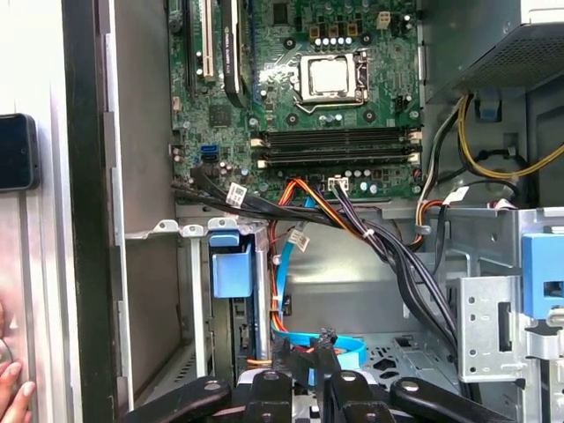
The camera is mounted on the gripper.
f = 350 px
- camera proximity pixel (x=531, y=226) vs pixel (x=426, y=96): pixel (x=531, y=226)
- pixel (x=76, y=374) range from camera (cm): 37.7
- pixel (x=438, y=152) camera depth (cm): 33.5
